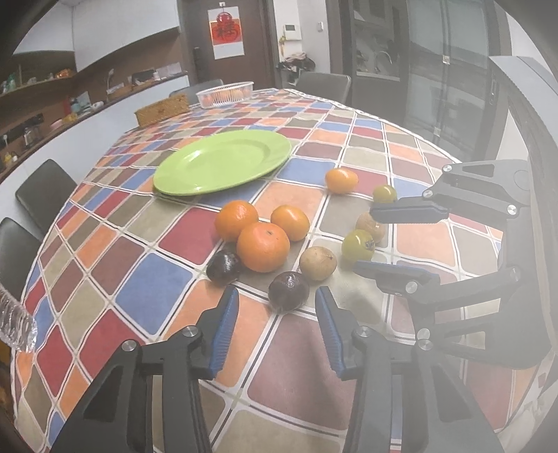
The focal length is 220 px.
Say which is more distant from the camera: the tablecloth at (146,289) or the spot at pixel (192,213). The spot at pixel (192,213) is more distant.
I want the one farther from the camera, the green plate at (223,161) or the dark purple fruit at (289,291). The green plate is the more distant one.
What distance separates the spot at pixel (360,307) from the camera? Looks like 141 millimetres.
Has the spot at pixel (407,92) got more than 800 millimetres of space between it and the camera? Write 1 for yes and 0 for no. 1
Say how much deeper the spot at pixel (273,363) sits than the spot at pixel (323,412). Looks like 26 millimetres.
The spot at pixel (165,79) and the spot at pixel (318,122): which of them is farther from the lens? The spot at pixel (165,79) lies farther out.
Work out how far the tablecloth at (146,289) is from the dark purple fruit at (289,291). Somewhere around 131 millimetres.
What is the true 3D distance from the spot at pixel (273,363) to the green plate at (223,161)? Around 297 millimetres, point to point.
